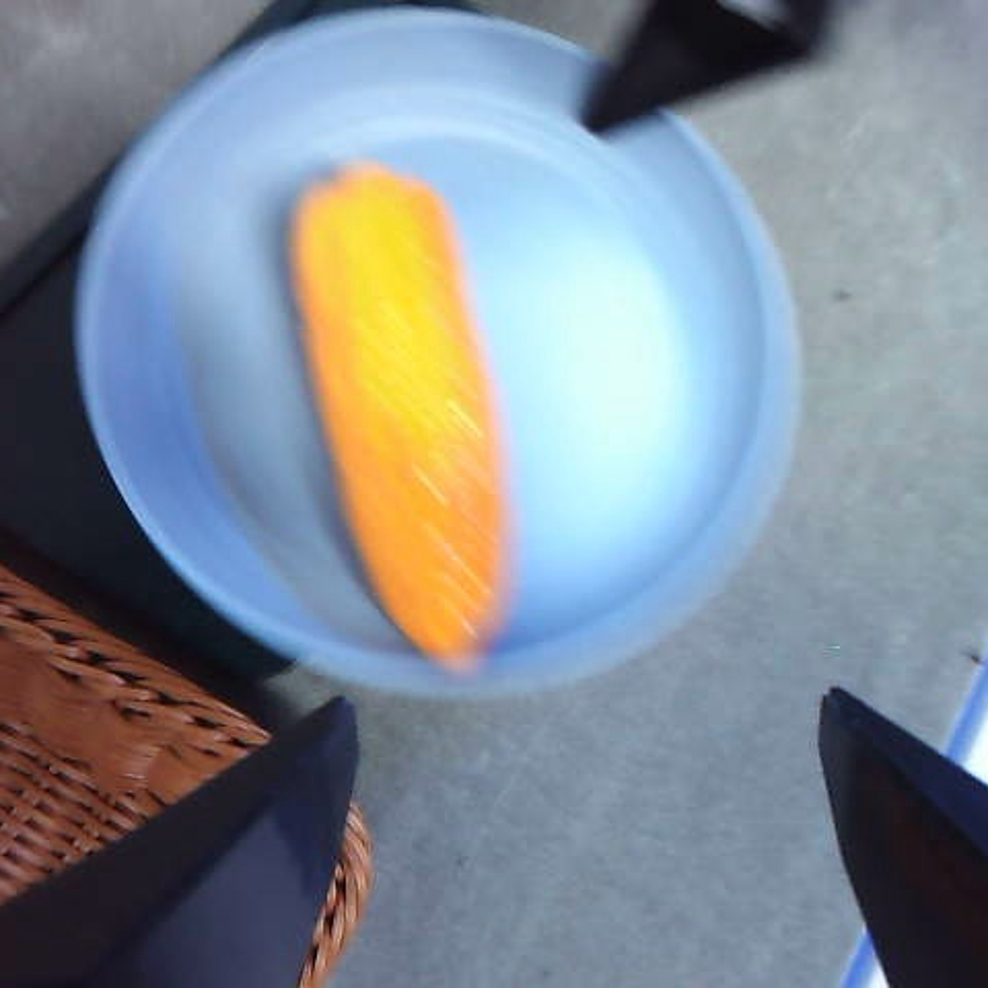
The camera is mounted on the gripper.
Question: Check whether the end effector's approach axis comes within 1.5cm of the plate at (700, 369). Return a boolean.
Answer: false

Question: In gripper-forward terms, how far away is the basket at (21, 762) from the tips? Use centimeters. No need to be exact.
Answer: 14cm

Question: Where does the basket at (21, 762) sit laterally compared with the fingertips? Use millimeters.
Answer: left: 179mm

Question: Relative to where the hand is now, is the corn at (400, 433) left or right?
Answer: left

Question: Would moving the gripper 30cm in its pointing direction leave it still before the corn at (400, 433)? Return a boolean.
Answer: false

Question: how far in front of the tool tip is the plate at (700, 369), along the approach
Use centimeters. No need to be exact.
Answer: 21cm

